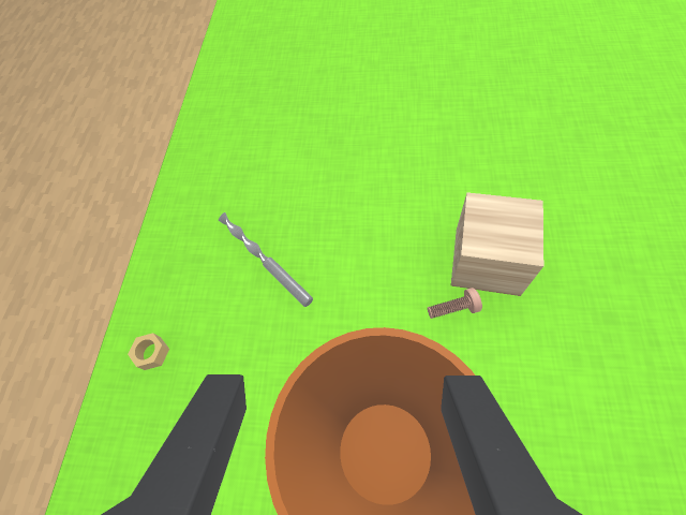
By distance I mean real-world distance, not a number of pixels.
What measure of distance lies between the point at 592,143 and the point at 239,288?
0.28 meters

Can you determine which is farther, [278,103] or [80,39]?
[80,39]

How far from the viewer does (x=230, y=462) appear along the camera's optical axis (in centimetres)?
22.9

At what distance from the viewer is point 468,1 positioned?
0.40 m

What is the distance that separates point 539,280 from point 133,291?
276 mm

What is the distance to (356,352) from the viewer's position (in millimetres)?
161

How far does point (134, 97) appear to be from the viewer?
1488 millimetres

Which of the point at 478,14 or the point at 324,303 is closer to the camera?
the point at 324,303

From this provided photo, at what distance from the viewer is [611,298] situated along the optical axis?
25.0 centimetres

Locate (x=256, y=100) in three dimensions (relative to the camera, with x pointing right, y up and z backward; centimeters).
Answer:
(-7.8, 14.1, -36.3)

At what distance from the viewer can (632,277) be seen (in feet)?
0.83

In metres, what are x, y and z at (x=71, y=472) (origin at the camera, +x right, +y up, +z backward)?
(-0.158, -0.125, -0.235)

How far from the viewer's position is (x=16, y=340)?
108.1cm

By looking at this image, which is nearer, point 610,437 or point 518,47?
point 610,437

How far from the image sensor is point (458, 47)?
1.208 feet

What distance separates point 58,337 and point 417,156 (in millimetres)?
1150

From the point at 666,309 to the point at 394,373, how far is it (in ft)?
0.60
